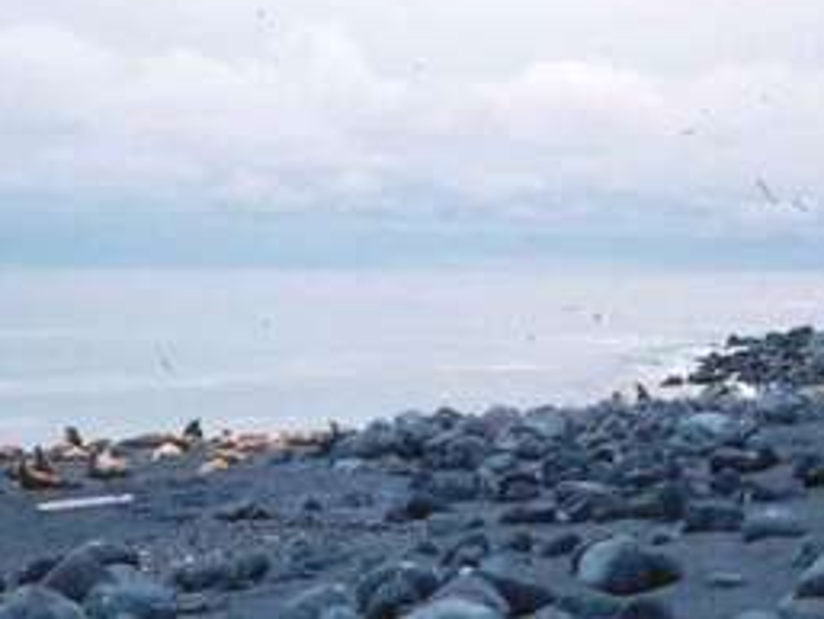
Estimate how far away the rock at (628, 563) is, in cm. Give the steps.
Endpoints: (576, 562), (682, 574)
Real size ≈ 32.4 cm
Apparent size = √((682 − 576)² + (574 − 562)²) = 107 px
Focal length ≈ 1380 px
Distance = focal length × real size / apparent size = 1380 × 32.4 / 107 = 417.9 cm
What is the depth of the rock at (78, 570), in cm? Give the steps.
Endpoints: (50, 590), (99, 547)
Real size ≈ 21.3 cm
Apparent size = √((99 − 50)² + (590 − 547)²) = 65 px
Distance = focal length × real size / apparent size = 1380 × 21.3 / 65 = 452.2 cm
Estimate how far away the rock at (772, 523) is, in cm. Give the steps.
Endpoints: (739, 528), (803, 523)
Real size ≈ 23.1 cm
Apparent size = √((803 − 739)² + (528 − 523)²) = 64 px
Distance = focal length × real size / apparent size = 1380 × 23.1 / 64 = 498.1 cm
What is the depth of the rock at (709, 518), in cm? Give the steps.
Endpoints: (682, 517), (744, 517)
Real size ≈ 23.8 cm
Apparent size = 744 − 682 = 62 px
Distance = focal length × real size / apparent size = 1380 × 23.8 / 62 = 529.7 cm
